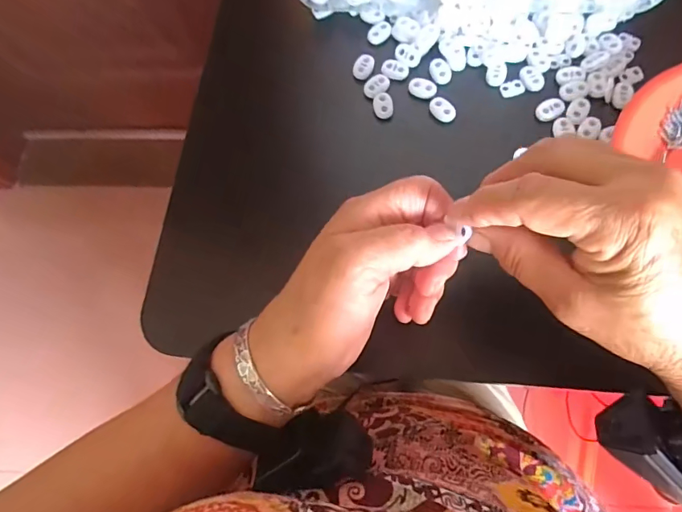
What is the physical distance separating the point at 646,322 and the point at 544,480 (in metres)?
0.193

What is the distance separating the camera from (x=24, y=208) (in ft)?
4.699

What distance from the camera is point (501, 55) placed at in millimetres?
355

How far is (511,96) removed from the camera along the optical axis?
1.147 feet

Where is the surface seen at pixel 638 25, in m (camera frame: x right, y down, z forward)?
(0.240, -0.186, 0.346)

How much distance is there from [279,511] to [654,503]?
857mm

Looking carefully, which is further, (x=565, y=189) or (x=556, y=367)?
(x=556, y=367)

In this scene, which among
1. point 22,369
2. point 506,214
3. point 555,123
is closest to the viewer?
point 506,214

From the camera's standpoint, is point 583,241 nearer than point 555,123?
Yes

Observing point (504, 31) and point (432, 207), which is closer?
point (432, 207)

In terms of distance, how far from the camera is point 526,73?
1.144ft

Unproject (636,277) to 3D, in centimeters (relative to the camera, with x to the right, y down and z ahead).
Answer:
(11.2, 0.8, 16.3)

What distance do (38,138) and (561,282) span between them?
159.4 centimetres

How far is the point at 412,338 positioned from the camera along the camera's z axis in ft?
1.278

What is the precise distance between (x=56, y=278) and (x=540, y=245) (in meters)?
1.606

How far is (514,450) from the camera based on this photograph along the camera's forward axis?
12.30 inches

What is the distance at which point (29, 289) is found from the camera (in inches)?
57.20

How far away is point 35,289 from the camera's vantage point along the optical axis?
4.792 feet

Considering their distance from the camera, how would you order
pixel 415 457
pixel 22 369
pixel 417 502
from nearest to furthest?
pixel 417 502 → pixel 415 457 → pixel 22 369

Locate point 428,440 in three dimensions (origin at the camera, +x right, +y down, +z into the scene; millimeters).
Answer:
(60, 125, 303)

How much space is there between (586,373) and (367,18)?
0.329 m

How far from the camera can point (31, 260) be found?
144.8 cm

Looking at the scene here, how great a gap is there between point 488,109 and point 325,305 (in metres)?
0.241
